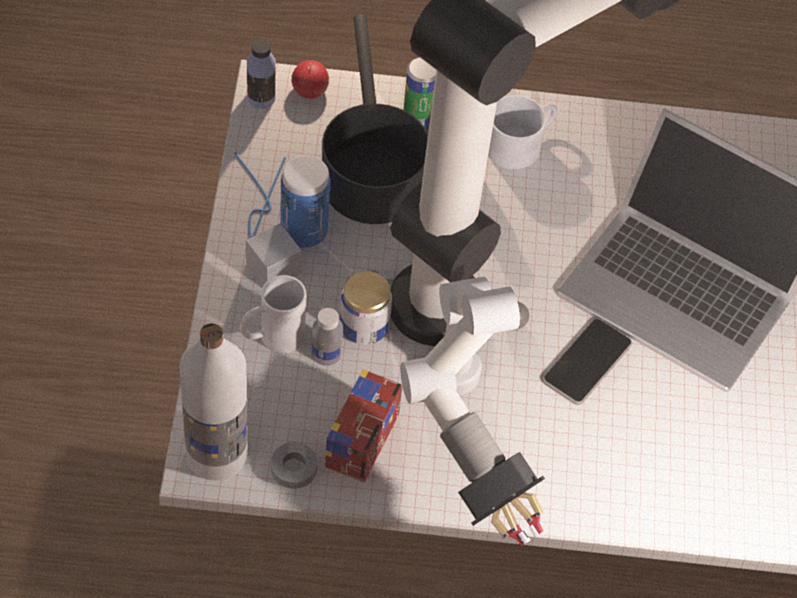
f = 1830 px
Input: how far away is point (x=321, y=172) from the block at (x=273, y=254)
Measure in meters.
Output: 0.14 m
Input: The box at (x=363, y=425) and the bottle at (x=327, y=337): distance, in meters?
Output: 0.16 m
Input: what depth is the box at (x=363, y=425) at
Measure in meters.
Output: 2.56 m
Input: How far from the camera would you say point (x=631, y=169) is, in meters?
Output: 2.96 m
